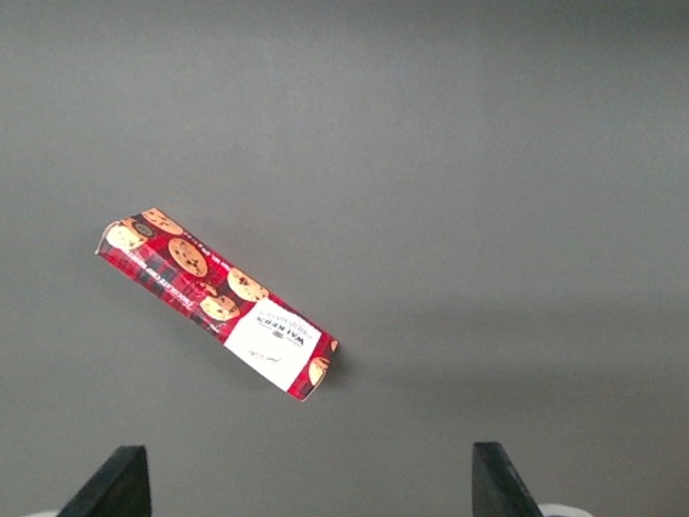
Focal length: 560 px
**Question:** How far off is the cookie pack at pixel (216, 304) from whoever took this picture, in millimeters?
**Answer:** 495 mm

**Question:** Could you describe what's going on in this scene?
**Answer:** A long package with a cookie design lies at an angle on a plain grey surface. Two dark gripper fingers poke in from the bottom edge of the view. Nothing else is on the surface.

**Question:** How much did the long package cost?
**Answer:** The photo can't tell me its price.

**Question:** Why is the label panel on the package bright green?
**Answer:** It isn't green; the panel is white.

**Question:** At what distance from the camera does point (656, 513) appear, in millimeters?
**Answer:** 601 mm

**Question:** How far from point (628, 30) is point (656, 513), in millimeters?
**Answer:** 508 mm

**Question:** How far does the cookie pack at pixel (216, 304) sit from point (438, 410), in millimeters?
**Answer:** 258 mm

